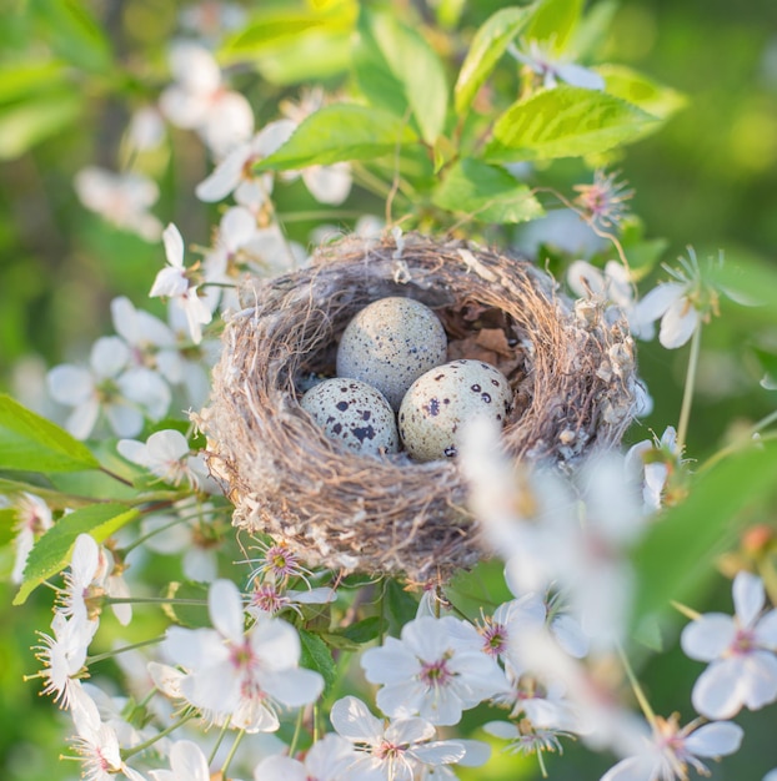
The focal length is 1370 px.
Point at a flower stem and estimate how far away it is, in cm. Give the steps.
Location: (688, 389)
Edge pixels: (678, 452), (698, 326)
Apparent span = √((698 - 678)² + (452 - 326)²) = 128 px
Real span ≈ 2.6 cm
Depth = focal length × real span / apparent span = 1370 × 2.6 / 128 = 27.8 cm
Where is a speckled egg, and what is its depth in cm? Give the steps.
Location: (391, 346)
Edge pixels: (337, 373), (440, 322)
Apparent span = √((440 - 337)² + (373 - 322)²) = 115 px
Real span ≈ 3.0 cm
Depth = focal length × real span / apparent span = 1370 × 3.0 / 115 = 35.7 cm
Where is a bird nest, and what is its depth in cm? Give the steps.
Location: (400, 489)
Edge pixels: (209, 463), (625, 328)
Apparent span = √((625 - 209)² + (463 - 328)²) = 437 px
Real span ≈ 10.0 cm
Depth = focal length × real span / apparent span = 1370 × 10.0 / 437 = 31.4 cm
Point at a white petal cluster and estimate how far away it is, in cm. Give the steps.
Location: (240, 665)
Edge pixels: (173, 626), (309, 704)
Apparent span = √((309 - 173)² + (704 - 626)²) = 157 px
Real span ≈ 3.0 cm
Depth = focal length × real span / apparent span = 1370 × 3.0 / 157 = 26.2 cm
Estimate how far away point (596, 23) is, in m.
0.39
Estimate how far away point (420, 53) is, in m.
0.35
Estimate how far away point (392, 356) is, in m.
0.35
